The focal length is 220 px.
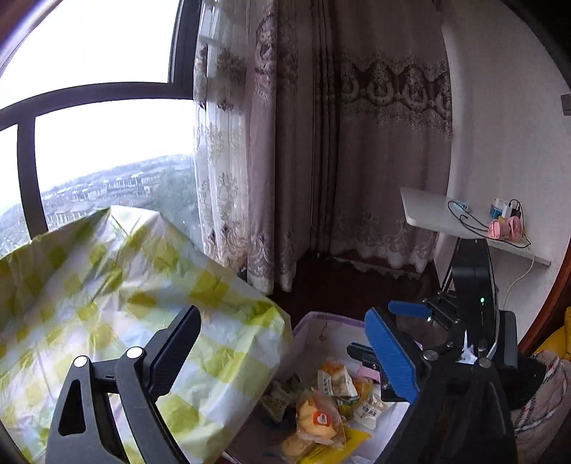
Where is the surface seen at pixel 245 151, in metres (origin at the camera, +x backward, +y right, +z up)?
(-0.990, -0.178, 0.461)

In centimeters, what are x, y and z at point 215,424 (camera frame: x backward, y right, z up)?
(-19.2, -8.1, -21.7)

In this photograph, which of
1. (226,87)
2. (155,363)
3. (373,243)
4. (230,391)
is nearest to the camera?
(155,363)

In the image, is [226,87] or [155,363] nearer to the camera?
[155,363]

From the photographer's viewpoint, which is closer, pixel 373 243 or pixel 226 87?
pixel 226 87

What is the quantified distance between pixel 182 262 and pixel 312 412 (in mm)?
344

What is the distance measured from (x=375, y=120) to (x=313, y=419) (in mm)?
1578

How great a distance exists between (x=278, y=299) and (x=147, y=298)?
1056mm

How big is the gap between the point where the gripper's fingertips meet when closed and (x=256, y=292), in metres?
0.270

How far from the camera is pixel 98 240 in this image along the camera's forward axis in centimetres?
45.5

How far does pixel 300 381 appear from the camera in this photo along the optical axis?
0.378m

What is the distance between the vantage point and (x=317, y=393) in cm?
29.8

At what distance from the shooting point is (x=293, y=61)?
80.2 cm

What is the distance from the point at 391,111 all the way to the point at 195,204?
1388 mm

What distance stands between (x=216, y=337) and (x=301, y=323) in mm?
161

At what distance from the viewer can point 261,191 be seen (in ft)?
3.185

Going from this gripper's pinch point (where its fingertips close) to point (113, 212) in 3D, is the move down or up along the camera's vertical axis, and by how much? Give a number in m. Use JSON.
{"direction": "up", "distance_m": 0.135}

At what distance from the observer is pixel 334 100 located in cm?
124.4

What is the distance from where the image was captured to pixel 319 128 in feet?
4.409

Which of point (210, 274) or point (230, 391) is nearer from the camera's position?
point (230, 391)

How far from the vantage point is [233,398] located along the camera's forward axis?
22.9cm

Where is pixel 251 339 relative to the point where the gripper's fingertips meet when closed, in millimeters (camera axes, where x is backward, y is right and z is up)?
(-186, -46, -109)

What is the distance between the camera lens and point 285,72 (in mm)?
797

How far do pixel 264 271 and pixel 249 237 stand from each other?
0.199m

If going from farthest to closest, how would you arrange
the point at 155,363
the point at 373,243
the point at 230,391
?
the point at 373,243 > the point at 230,391 > the point at 155,363

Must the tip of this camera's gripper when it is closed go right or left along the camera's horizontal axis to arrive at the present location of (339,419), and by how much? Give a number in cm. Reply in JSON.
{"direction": "right", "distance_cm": 9.3}

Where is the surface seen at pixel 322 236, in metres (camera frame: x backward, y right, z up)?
(-1.693, 0.318, 0.077)
